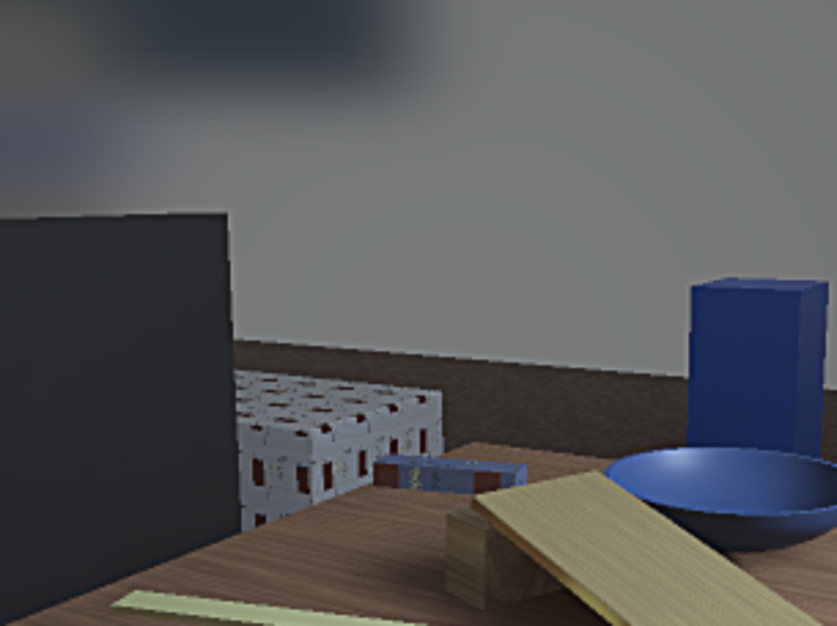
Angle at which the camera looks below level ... 6°
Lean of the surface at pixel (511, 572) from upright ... 0°
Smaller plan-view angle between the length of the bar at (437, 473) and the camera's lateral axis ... 21°
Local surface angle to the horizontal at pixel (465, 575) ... 90°
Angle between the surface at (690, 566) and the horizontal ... 15°
